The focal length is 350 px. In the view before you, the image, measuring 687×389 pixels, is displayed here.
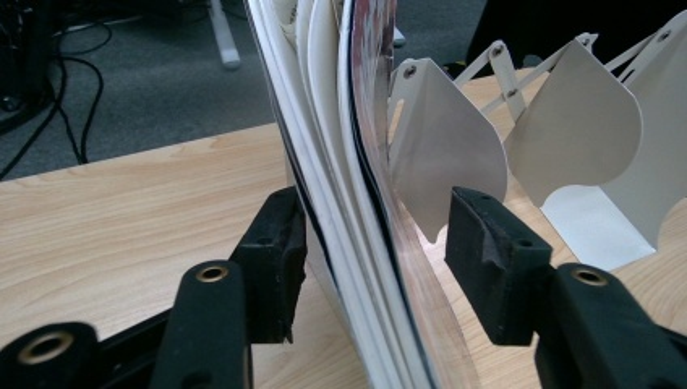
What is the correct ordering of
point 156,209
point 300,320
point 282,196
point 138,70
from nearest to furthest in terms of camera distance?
point 282,196, point 300,320, point 156,209, point 138,70

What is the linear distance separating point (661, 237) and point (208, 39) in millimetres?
1673

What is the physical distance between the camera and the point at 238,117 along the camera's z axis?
1.298 m

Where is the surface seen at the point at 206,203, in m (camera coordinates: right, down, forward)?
(-0.129, 0.008, 0.331)

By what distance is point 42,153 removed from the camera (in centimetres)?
113.6

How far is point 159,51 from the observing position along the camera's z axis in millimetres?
1473

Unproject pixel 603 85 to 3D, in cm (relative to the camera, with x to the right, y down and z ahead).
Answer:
(18.6, -7.9, 25.0)

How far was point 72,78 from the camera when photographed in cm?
133.7

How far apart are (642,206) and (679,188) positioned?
1.45 inches

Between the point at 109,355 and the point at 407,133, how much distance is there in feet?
0.802

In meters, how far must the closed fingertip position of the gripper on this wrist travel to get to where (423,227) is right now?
0.200

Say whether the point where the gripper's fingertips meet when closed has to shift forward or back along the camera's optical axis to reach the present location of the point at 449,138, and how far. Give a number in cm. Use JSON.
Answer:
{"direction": "forward", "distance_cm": 11.8}

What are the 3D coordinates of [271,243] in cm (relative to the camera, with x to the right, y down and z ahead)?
(-1.5, 1.0, 7.3)

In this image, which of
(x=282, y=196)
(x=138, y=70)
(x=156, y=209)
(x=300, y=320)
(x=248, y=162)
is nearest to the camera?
(x=282, y=196)

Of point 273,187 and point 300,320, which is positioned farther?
point 273,187

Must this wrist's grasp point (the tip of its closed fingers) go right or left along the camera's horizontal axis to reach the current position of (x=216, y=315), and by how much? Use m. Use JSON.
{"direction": "left", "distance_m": 0.031}

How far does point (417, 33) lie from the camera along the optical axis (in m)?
1.745

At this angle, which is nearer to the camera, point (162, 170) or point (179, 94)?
point (162, 170)

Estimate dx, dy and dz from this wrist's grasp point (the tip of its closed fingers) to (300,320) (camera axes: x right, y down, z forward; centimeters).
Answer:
(-4.4, 9.2, 16.6)

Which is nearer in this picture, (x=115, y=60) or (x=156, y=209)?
(x=156, y=209)

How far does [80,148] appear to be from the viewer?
116.0cm

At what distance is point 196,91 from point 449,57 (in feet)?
3.727

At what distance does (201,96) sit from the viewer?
4.411ft

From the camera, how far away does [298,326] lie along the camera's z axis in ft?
0.908

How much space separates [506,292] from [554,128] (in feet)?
0.934

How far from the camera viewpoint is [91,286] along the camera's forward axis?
279mm

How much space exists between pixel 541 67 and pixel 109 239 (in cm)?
39.5
